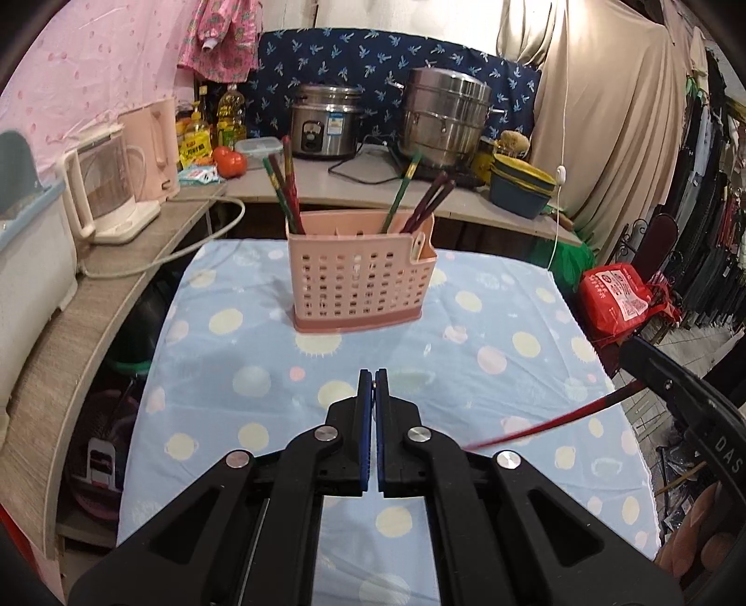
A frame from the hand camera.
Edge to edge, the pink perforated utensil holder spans 7in.
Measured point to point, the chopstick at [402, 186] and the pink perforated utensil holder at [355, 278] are 5in apart.
